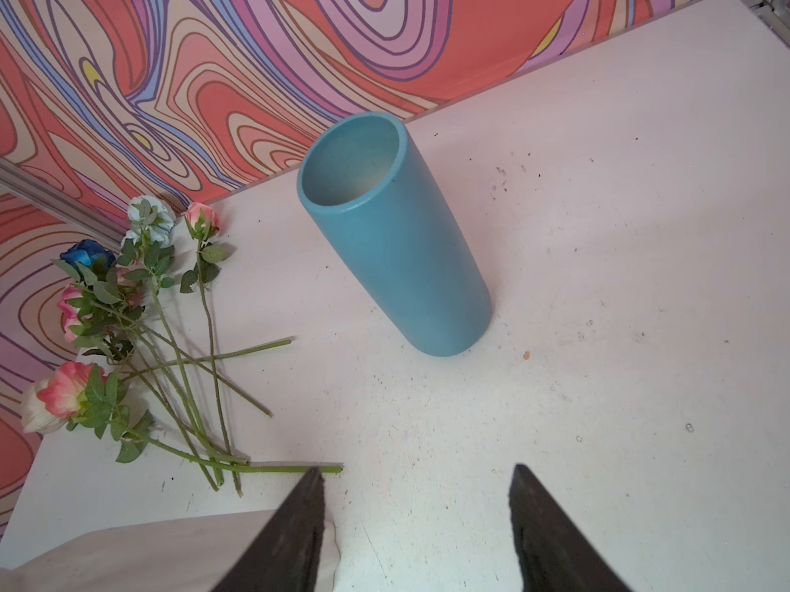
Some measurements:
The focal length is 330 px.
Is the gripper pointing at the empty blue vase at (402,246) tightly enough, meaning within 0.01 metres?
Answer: No.
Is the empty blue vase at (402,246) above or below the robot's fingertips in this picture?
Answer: Above.
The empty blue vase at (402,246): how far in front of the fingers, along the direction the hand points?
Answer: 13.1 centimetres.
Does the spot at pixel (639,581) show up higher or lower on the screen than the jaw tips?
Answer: Lower.
